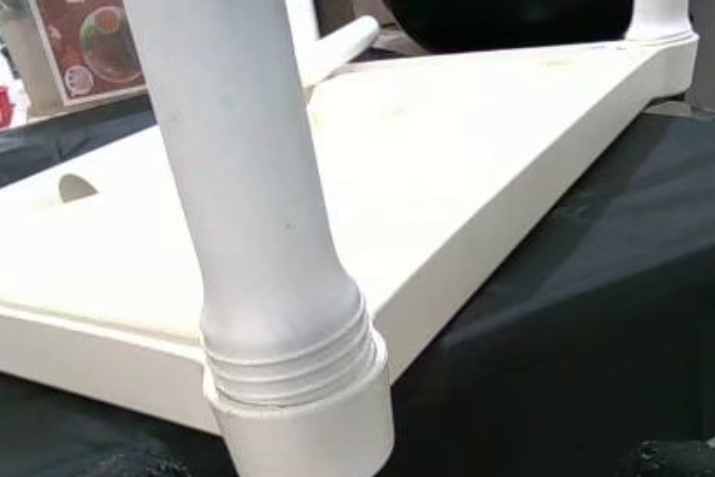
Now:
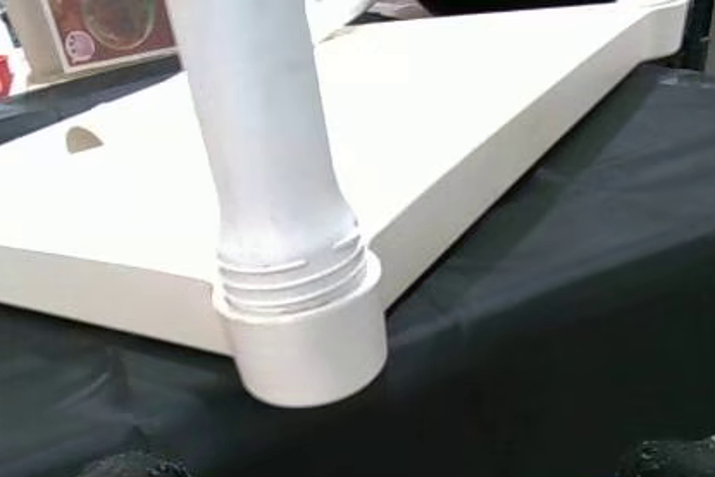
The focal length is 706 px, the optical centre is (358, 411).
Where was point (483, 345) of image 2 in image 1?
[464, 367]
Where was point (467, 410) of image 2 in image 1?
[450, 430]
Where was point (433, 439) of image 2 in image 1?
[417, 459]
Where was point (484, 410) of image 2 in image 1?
[467, 430]
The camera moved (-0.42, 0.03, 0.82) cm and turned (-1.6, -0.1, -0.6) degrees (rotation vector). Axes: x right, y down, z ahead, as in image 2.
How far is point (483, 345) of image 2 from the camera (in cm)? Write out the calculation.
In image 1: (464, 367)
Lens distortion: small
Without the rotation = (464, 367) rotated by (1.6, 0.1, 0.6) degrees = (466, 348)
Parallax in x = 466 − 483 = -17 px
Pixels from centre = 466 − 358 = 108 px
Depth = (focal length × move right − pixels from centre × move ahead) / parallax = (706 × (-0.42) − 108 × 0.82) / (-17) = (-296.52 − 88.56) / (-17) = -385.08 / (-17) = 22.7 cm
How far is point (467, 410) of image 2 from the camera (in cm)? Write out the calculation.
In image 1: (450, 430)
Lens distortion: small
Without the rotation = (450, 430) rotated by (1.6, 0.1, 0.6) degrees = (451, 411)
Parallax in x = 451 − 467 = -16 px
Pixels from centre = 451 − 358 = 93 px
Depth = (focal length × move right − pixels from centre × move ahead) / parallax = (706 × (-0.42) − 93 × 0.82) / (-16) = (-296.52 − 76.26) / (-16) = -372.78 / (-16) = 23.3 cm
